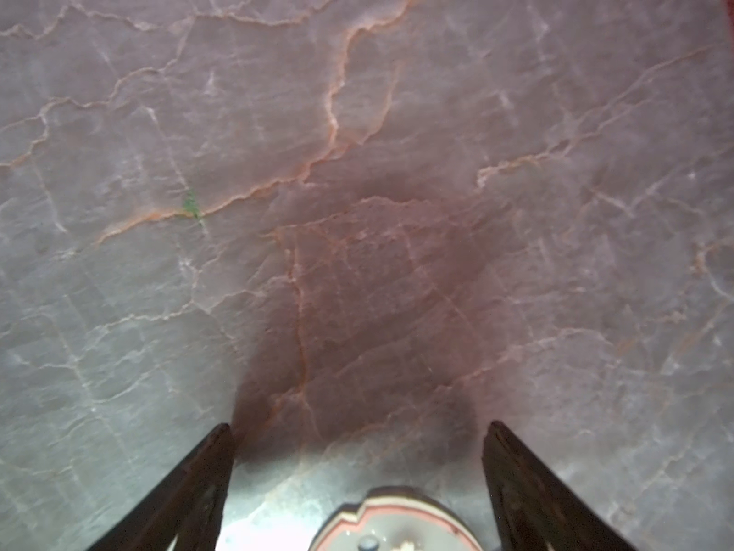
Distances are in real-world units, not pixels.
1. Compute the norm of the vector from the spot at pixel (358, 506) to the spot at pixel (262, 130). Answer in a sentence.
The segment joining the spot at pixel (358, 506) and the spot at pixel (262, 130) has a length of 0.118 meters.
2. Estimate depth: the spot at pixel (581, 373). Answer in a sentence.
From the viewpoint of this photo, the spot at pixel (581, 373) is 0.108 meters away.
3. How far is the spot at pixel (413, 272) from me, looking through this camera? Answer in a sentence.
The spot at pixel (413, 272) appears at a camera distance of 0.103 meters.
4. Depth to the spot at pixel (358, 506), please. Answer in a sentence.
The estimated depth of the spot at pixel (358, 506) from the camera is 0.102 meters.
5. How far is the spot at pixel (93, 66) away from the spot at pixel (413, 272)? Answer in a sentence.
The segment joining the spot at pixel (93, 66) and the spot at pixel (413, 272) has a length of 0.120 meters.
